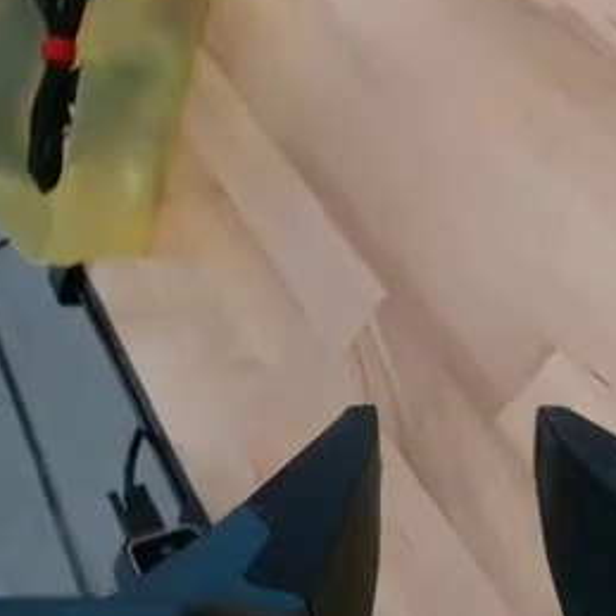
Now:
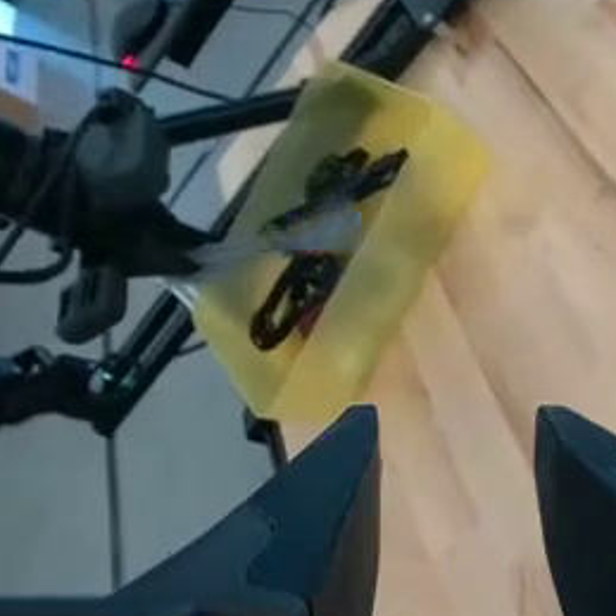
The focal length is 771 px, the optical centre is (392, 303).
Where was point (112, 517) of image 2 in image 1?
[31, 445]
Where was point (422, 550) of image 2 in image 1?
[256, 363]
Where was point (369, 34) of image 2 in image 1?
out of view
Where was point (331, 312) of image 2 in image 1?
[94, 121]
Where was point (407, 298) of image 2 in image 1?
[181, 86]
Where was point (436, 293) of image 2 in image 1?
[208, 70]
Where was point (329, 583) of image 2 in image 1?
on the gripper
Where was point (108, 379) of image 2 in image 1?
out of view
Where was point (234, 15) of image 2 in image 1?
out of view
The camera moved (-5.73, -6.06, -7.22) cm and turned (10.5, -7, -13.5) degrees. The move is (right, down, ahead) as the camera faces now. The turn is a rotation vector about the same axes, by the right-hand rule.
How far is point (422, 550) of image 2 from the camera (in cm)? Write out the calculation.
Same point in image 1: (256, 363)
Lens distortion: small
Without the rotation = (256, 363) rotated by (-10.5, 7, 13.5) degrees = (321, 482)
Parallax in x = 321 − 422 = -101 px
Pixels from centre = 321 − 392 = -71 px
Depth = (focal length × move right − pixels from centre × move ahead) ÷ parallax = (771 × (-5.73) − (-71) × (-7.22)) ÷ (-101) = (-4417.83 − 512.62) ÷ (-101) = -4930.45 ÷ (-101) = 48.8 cm
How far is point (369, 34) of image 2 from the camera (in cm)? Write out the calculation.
Same point in image 1: out of view, so can't triangulate
Estimated depth ≈ 69.8 cm
